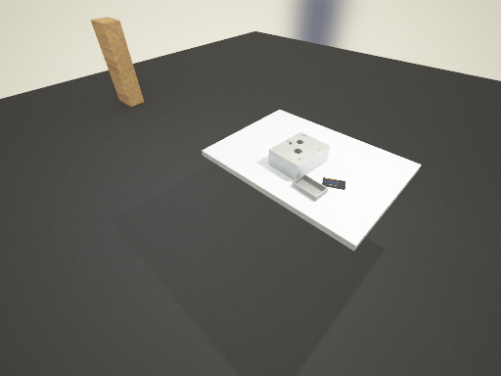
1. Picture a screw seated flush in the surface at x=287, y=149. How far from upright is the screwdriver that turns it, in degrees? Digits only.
0
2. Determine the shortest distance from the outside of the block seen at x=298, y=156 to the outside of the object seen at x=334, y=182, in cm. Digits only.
5.5
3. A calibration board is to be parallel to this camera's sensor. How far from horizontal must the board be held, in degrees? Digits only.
48
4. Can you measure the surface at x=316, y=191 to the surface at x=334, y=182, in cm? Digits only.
9.3
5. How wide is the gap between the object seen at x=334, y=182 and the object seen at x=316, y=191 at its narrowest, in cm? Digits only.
1.6
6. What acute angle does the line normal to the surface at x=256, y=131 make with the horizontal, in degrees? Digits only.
90
